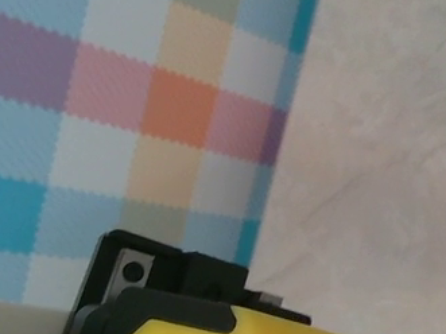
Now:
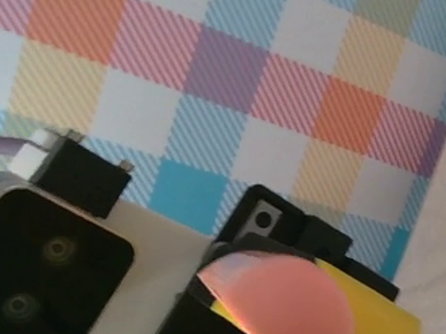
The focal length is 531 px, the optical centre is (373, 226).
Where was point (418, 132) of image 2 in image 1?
[256, 121]
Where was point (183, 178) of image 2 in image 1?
out of view
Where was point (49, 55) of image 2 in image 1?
out of view
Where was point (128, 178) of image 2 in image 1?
moved
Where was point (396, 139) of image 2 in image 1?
[234, 129]
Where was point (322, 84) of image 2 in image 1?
[146, 75]
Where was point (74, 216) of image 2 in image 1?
moved
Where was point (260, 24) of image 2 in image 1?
[65, 11]
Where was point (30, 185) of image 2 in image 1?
moved
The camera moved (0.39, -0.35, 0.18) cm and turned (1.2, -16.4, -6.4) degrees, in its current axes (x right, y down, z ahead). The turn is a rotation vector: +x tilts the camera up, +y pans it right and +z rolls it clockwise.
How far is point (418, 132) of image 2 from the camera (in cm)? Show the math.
Match in image 1: (256, 121)
Lens distortion: small
Without the rotation = (256, 121) rotated by (-1.2, 16.4, 6.4) degrees = (421, 131)
Disparity in x = 421 - 418 = 3 px, too small to triangulate
Estimated depth ≈ 79.1 cm
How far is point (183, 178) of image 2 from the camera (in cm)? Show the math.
Match in image 1: out of view, so can't triangulate
Estimated depth ≈ 69.0 cm
